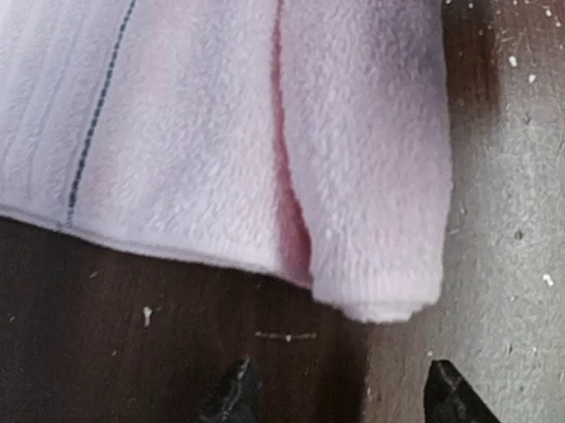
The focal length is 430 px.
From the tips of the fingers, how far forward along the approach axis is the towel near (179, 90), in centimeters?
Around 6.3 cm.
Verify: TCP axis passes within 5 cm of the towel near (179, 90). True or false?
False.
